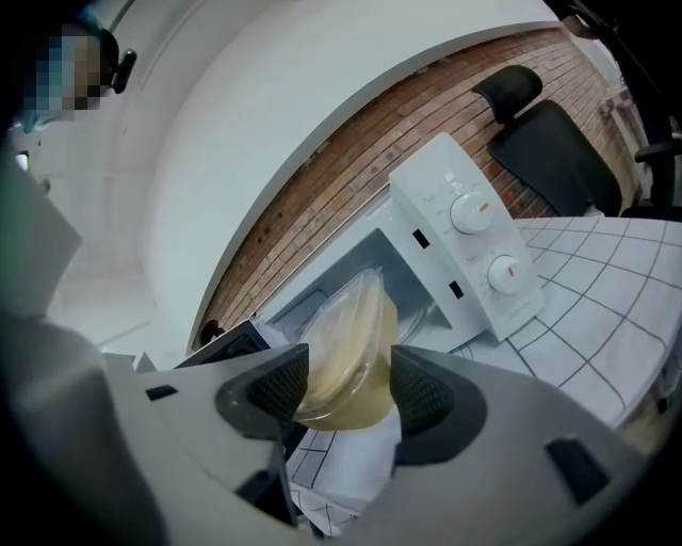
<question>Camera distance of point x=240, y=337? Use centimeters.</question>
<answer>I'd say 25.4 cm.</answer>
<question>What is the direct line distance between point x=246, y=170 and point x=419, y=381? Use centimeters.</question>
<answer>The distance is about 85.5 cm.</answer>
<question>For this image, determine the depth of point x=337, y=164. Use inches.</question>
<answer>24.1 in.</answer>
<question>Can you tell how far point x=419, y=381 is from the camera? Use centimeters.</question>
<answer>The camera is 6.3 cm from point x=419, y=381.</answer>
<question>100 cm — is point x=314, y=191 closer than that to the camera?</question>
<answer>Yes.</answer>
